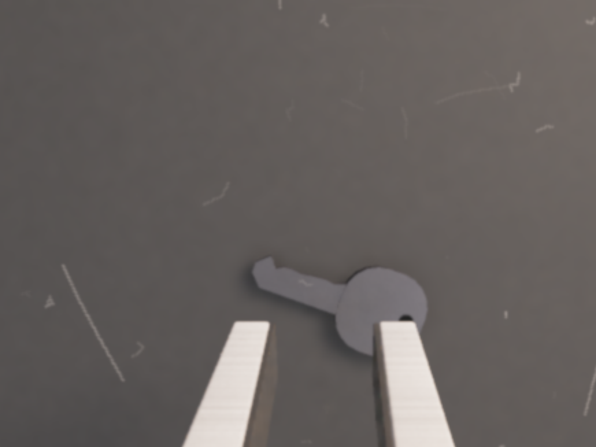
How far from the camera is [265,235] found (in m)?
0.15

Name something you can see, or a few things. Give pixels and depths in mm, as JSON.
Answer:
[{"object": "key", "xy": [350, 298], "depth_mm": 151}]

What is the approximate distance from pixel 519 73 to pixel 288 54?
2.35 inches

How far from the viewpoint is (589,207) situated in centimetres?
15.4

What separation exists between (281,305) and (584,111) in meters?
0.09

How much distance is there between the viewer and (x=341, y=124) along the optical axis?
0.492 ft

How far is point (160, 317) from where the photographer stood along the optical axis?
154mm

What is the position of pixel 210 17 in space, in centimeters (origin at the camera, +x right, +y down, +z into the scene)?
(-2.1, -5.0, 14.6)

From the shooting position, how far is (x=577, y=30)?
14.9 cm

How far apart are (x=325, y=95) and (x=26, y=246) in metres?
0.08

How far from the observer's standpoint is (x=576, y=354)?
158 mm

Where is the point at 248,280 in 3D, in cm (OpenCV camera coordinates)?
(-1.3, 1.5, 15.3)

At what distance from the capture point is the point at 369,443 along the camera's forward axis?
0.16m

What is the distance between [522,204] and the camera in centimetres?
15.3

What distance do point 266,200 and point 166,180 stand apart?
0.03 m
